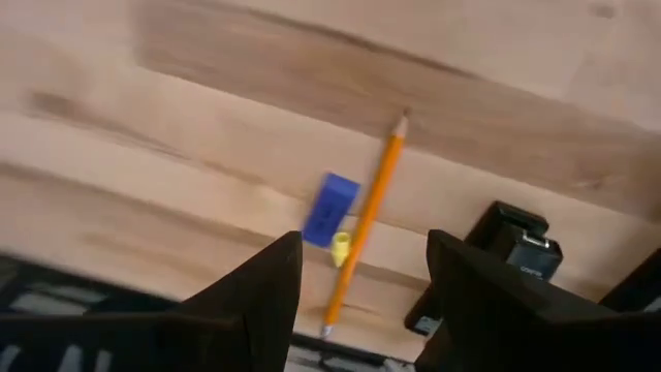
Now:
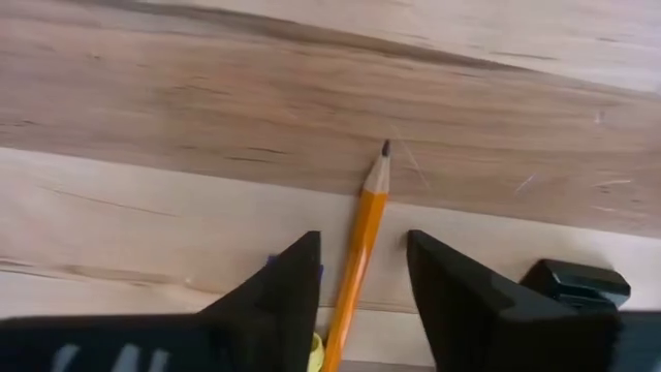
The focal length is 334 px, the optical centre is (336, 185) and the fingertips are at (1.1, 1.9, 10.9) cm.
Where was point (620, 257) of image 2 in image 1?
[543, 204]
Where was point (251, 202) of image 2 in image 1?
[324, 136]
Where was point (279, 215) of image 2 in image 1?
[337, 147]
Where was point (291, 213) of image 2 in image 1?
[344, 147]
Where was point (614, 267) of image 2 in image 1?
[539, 211]
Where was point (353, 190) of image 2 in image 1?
[383, 135]
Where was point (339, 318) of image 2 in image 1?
[362, 225]
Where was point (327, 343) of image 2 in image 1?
[353, 243]
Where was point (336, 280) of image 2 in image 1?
[363, 197]
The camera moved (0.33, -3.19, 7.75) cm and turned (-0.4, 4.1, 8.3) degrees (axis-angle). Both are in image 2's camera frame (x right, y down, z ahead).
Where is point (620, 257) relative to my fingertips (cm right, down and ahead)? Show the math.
In image 1: (543, 204)
Lens distortion: small
Corrected for the turn = (543, 204) rotated by (0.4, -4.1, -8.3) degrees = (512, 174)
Shift in x = 512 - 620 = -108 px
Pixels from centre = 512 - 336 = 176 px
Depth = (focal length * move right - pixels from centre * move ahead) / shift = (334 * 0.33 - 176 * 7.75) / (-108) = (110.22 - 1364) / (-108) = -1253.78 / (-108) = 11.6 cm
Right of the camera = (x - centre x) * depth / focal length = (620 - 336) * 11.6 / 334 = 9.9 cm
Down from the camera = (y - centre y) * depth / focal length = (257 - 185) * 11.6 / 334 = 2.5 cm
From the fingertips = (right, down, depth) - fingertips = (9.9, 2.5, 11.6) - (1.1, 1.9, 10.9) = (8.8, 0.6, 0.7) cm
Between the fingers? no
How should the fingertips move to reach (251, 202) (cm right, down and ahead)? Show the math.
In image 1: (324, 136)
Lens distortion: small
Corrected for the turn = (324, 136) rotated by (0.4, -4.1, -8.3) degrees = (293, 137)
Shift in y = 137 - 202 = -65 px
Pixels from centre = 137 - 185 = -48 px
Depth = (focal length * move down - pixels from centre * move ahead) / shift = (334 * (-3.19) - (-48) * 7.75) / (-65) = (-1065.46 - (-372)) / (-65) = -693.46 / (-65) = 10.7 cm
Right of the camera = (x - centre x) * depth / focal length = (251 - 336) * 10.7 / 334 = -2.7 cm
Down from the camera = (y - centre y) * depth / focal length = (202 - 185) * 10.7 / 334 = 0.5 cm
From the fingertips = (right, down, depth) - fingertips = (-2.7, 0.5, 10.7) - (1.1, 1.9, 10.9) = (-3.8, -1.4, -0.2) cm
Between the fingers? maybe
